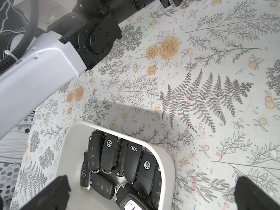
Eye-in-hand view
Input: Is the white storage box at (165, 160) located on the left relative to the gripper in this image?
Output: Nope
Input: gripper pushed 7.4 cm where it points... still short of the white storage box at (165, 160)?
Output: Yep
